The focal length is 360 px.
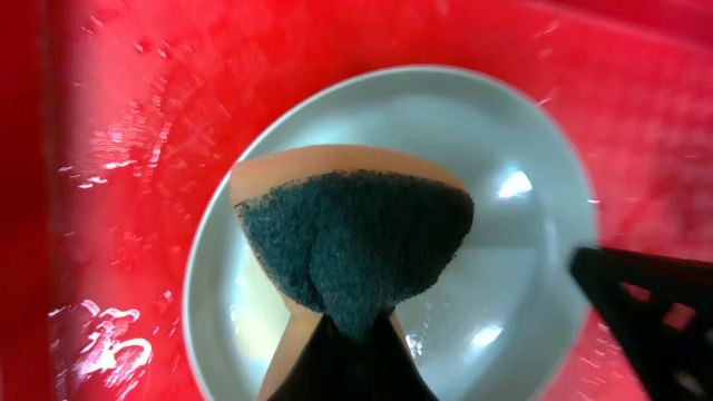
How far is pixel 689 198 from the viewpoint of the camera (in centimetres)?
21.5

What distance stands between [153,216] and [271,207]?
85mm

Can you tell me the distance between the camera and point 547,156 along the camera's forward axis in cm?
17.4

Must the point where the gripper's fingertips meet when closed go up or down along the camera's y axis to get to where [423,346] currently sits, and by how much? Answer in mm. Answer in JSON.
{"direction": "down", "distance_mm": 41}

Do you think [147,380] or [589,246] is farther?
[589,246]

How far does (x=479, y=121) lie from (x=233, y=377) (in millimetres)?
160

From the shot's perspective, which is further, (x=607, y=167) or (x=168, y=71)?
(x=607, y=167)

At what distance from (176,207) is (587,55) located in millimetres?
202

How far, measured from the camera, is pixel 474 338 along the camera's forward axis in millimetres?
192

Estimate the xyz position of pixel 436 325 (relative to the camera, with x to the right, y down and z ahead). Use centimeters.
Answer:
(4.0, 6.4, 18.4)

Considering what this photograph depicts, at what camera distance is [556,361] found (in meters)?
0.191

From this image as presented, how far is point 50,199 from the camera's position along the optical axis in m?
0.130

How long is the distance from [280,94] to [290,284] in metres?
0.087

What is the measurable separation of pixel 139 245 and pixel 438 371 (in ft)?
0.511

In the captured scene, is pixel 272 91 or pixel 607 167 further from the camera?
pixel 607 167

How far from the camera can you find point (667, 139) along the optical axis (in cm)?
20.1

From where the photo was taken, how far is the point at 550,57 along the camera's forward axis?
0.563 feet

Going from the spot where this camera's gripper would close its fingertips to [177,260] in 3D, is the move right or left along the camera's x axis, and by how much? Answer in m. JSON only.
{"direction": "left", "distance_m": 0.072}

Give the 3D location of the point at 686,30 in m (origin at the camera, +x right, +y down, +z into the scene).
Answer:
(0.171, -0.089, 0.186)

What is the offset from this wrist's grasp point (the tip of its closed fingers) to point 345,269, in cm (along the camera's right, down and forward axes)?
(-0.2, -1.8, -1.2)

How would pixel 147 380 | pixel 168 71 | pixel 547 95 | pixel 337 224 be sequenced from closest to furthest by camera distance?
pixel 337 224
pixel 168 71
pixel 147 380
pixel 547 95

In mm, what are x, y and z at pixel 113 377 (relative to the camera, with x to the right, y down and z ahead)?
(-102, 73, 149)

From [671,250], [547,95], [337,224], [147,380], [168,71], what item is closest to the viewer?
[337,224]

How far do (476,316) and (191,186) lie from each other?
5.98 inches

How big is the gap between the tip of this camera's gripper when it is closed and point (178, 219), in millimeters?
89

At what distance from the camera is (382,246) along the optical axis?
0.279 ft

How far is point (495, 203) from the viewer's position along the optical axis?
0.178m
